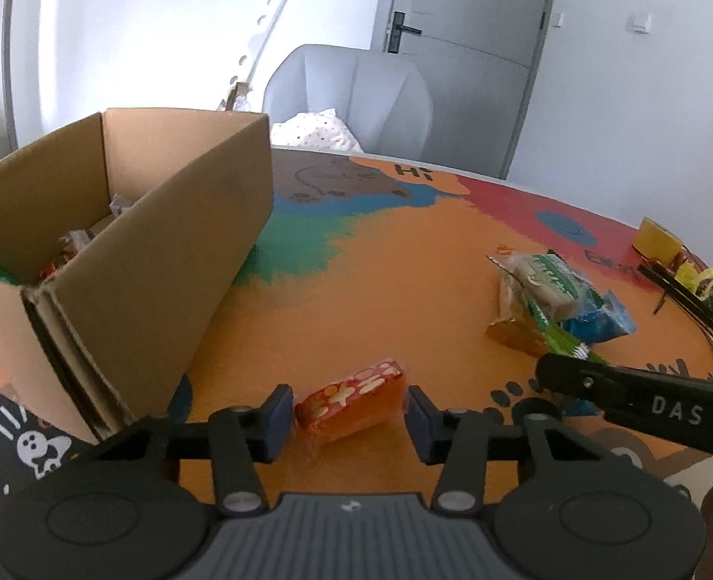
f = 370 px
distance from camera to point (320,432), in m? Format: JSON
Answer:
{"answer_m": 0.138}
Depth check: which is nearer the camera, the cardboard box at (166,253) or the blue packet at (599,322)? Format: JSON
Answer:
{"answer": "cardboard box"}
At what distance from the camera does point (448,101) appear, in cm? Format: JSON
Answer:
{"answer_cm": 170.1}
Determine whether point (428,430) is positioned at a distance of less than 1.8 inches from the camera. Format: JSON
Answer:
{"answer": false}
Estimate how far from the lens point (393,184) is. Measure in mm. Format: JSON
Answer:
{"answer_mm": 428}
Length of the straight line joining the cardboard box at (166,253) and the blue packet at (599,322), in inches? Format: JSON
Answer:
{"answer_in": 10.8}
